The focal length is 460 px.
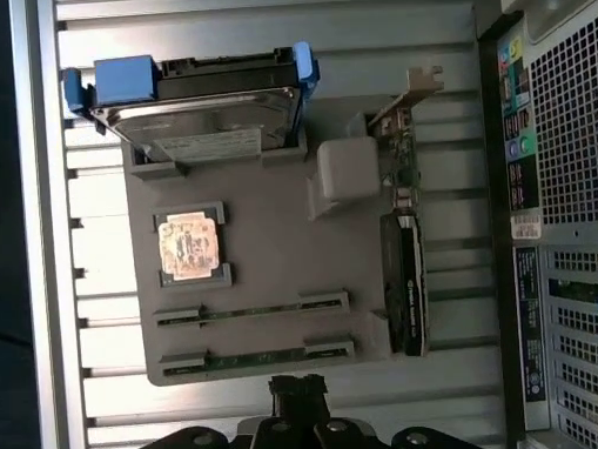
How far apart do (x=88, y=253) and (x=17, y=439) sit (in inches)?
41.96

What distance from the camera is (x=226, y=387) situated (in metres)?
0.357

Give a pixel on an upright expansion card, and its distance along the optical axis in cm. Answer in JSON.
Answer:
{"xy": [404, 259], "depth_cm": 29.3}

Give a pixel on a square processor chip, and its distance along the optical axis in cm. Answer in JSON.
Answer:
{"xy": [189, 243], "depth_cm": 34.3}

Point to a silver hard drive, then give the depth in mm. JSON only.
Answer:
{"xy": [200, 119], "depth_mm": 233}

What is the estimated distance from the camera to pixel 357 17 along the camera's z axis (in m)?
0.379

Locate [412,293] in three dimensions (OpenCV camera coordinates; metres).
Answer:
(0.071, 0.043, 0.292)

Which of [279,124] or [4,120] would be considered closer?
[279,124]

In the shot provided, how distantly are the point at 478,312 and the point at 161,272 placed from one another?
0.827 feet

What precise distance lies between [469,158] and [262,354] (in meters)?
0.227

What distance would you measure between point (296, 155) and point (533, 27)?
0.587ft

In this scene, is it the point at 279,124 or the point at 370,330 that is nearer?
the point at 279,124

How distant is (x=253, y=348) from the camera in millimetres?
355

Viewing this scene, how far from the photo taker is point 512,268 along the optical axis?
0.363m

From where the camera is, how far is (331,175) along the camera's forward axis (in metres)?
0.228

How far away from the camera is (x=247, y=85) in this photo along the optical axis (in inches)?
8.53

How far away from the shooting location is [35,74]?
364 millimetres

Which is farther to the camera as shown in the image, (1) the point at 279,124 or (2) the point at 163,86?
(1) the point at 279,124

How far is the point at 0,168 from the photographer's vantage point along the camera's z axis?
112.9 cm

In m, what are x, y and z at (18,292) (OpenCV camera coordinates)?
(-0.706, 0.169, 1.114)
